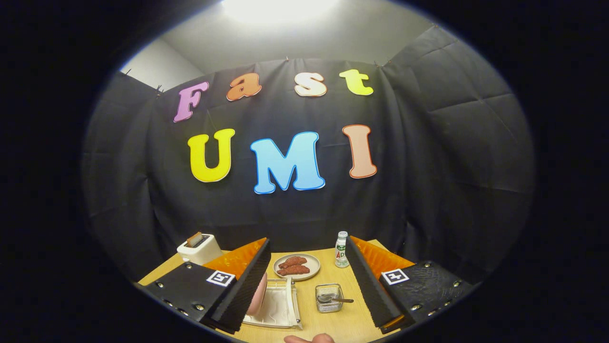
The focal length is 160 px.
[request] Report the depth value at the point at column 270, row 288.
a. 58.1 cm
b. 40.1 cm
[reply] b. 40.1 cm
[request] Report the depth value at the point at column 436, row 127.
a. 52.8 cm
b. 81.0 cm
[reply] a. 52.8 cm
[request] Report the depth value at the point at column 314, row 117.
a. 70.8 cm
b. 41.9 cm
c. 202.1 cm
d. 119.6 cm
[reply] a. 70.8 cm
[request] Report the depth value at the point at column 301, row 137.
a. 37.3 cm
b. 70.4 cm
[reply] b. 70.4 cm
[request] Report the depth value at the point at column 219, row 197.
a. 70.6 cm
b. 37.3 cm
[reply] a. 70.6 cm
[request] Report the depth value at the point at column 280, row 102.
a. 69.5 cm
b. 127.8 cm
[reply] a. 69.5 cm
